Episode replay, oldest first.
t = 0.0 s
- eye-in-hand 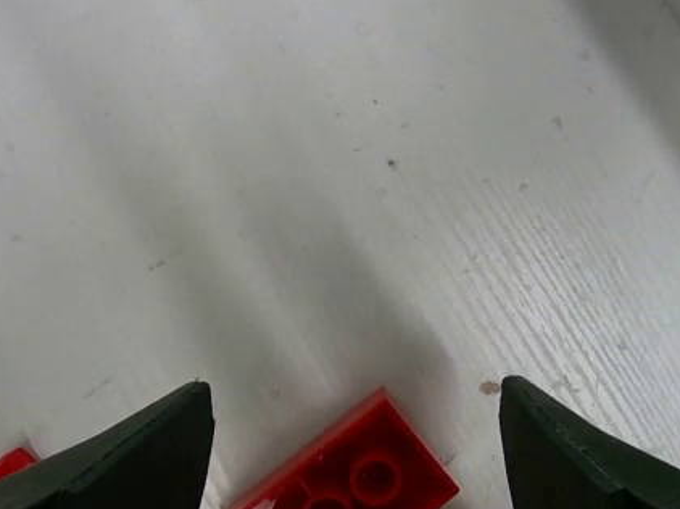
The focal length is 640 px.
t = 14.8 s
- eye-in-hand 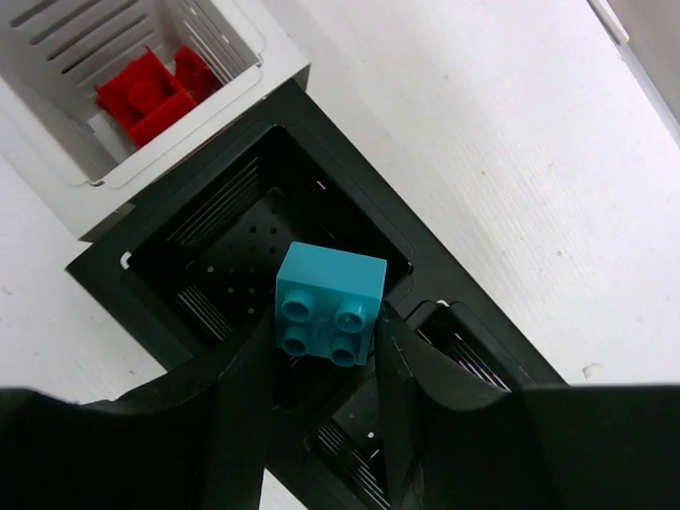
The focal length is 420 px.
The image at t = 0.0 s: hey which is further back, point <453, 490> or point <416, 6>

point <416, 6>

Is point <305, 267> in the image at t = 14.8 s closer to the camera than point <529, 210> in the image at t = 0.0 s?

yes

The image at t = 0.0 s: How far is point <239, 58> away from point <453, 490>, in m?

0.132 m

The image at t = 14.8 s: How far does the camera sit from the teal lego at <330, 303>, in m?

0.124 m

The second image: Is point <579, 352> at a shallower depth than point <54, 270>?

no

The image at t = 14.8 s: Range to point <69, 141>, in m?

0.162 m

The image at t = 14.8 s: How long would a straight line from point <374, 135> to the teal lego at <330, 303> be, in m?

0.204 m

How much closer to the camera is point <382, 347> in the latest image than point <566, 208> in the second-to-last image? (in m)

0.074 m

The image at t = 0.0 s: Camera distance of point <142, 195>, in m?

0.187 m

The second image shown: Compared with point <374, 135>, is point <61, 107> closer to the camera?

yes

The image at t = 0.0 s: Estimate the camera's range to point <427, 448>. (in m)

0.165 m

